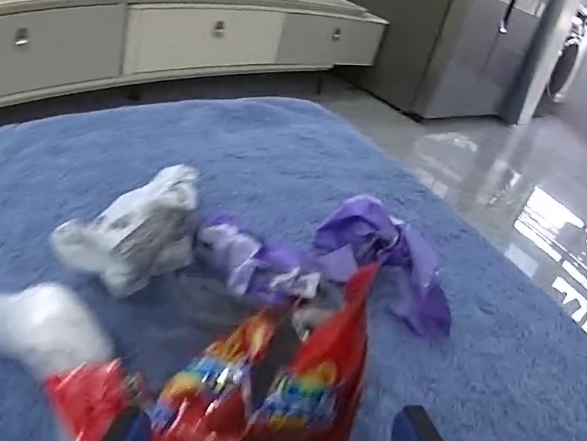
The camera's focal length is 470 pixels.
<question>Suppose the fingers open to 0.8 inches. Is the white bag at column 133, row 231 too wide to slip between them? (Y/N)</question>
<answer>Y.</answer>
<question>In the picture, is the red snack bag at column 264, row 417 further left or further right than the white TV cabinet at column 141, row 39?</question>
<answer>Right.</answer>
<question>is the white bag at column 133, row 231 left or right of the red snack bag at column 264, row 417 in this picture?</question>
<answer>Left.</answer>
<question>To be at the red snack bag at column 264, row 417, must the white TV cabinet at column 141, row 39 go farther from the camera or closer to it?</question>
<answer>Closer.</answer>
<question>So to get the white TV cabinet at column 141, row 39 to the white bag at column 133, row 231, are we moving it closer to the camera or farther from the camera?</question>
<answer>Closer.</answer>
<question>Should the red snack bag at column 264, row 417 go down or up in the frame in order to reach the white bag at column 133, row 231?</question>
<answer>Up.</answer>
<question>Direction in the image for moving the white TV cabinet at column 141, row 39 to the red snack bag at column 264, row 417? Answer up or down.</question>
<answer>Down.</answer>
